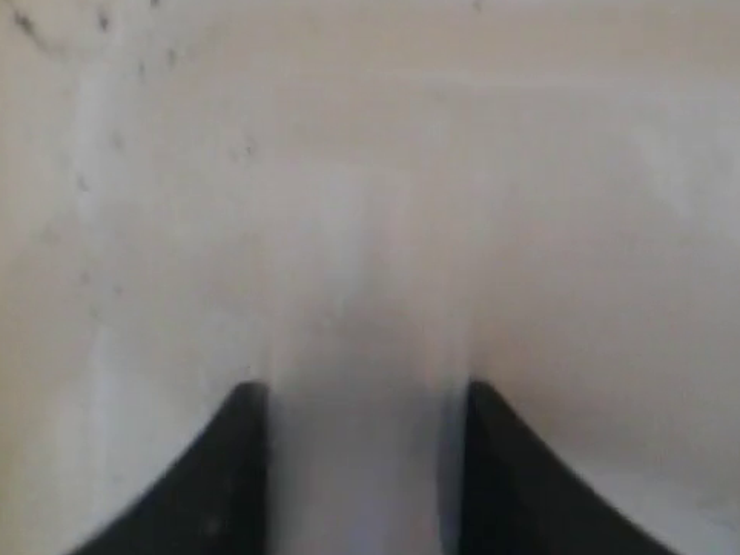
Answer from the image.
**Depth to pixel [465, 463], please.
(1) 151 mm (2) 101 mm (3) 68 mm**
2

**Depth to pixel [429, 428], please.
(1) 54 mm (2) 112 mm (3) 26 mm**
2

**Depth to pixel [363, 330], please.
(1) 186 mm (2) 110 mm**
2

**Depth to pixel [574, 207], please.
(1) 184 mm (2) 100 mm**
2

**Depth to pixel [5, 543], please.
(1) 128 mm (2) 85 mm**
1

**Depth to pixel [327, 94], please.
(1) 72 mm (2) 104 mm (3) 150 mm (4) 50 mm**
2

